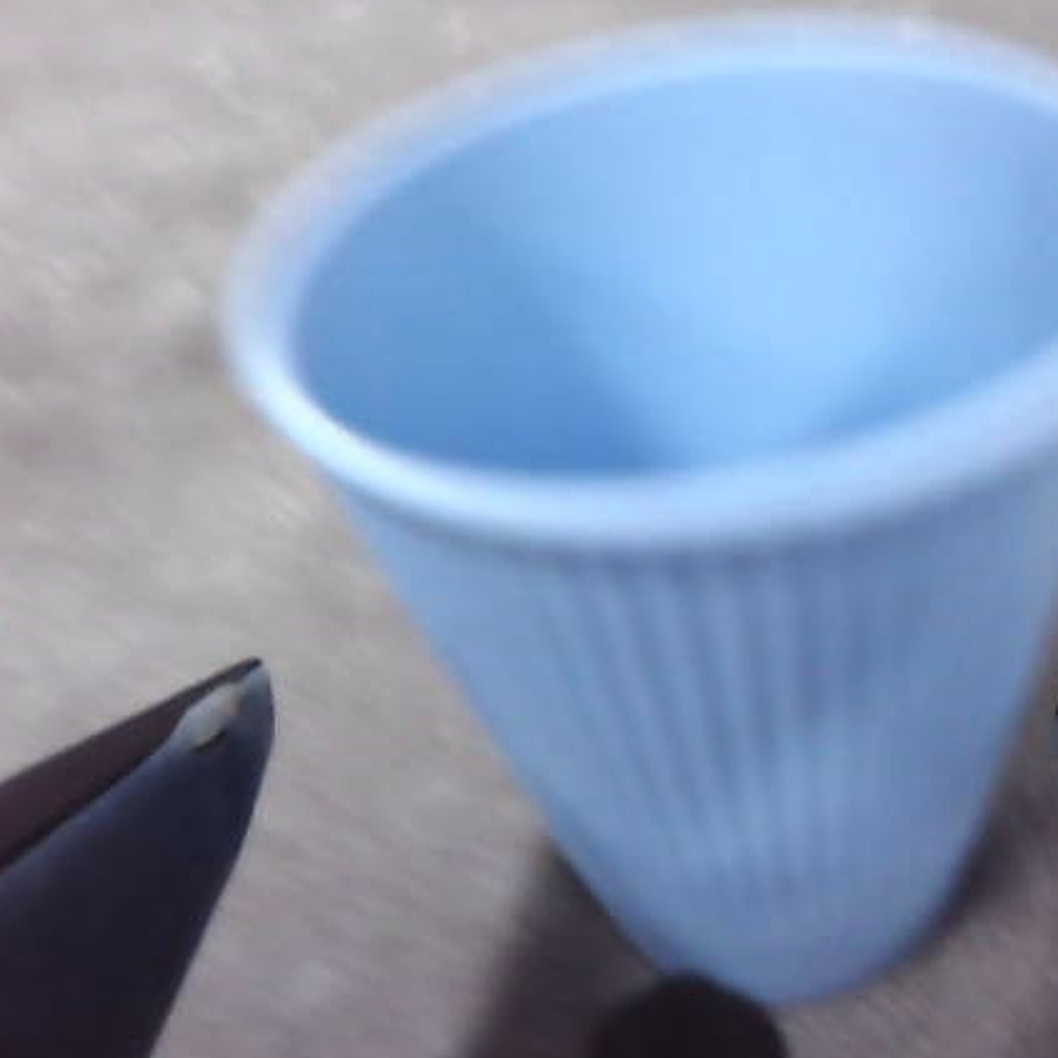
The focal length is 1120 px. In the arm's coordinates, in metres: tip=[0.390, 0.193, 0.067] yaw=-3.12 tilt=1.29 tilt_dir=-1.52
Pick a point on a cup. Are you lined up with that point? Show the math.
Cup: pixel (709, 356)
Where the gripper would land if lowered straight down: (700, 924)
Gap right in the picture ≈ 0.007 m
Gap up in the picture ≈ 0.040 m
Picture right, in the arm's axes = (cos(yaw), sin(yaw)) = (cos(-3.12), sin(-3.12)) = (-1.000, -0.022)
Picture up, in the arm's axes = (-sin(yaw), cos(yaw)) = (0.022, -1.000)
Move = gap right * picture right + gap up * picture up = 0.007 * (-1.000, -0.022) + 0.040 * (0.022, -1.000) = (-0.006, -0.040) m
Goal = tip + move = (0.390, 0.193) + (-0.006, -0.040) = (0.384, 0.153) m
Distance to move = sqrt((-0.006)^2 + (-0.040)^2) = 0.040 m
Lined up (within 0.02 m)? 0.040 >= 0.02, so no
